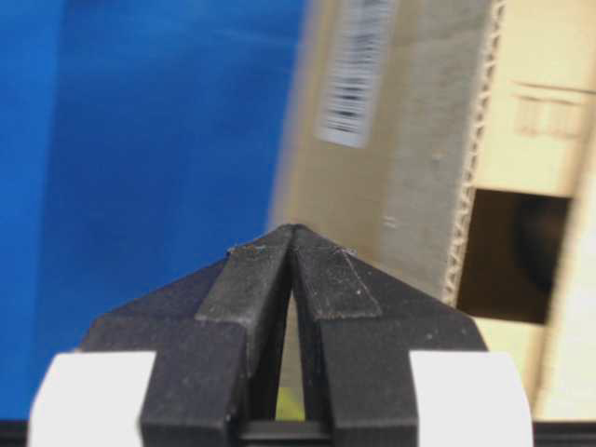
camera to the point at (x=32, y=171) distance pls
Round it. around 32cm
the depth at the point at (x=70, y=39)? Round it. around 32cm
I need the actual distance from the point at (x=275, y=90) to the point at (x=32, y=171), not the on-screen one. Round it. around 14cm
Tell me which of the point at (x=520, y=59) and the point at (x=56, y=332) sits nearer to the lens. the point at (x=520, y=59)
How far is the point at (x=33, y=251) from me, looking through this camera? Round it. around 32cm
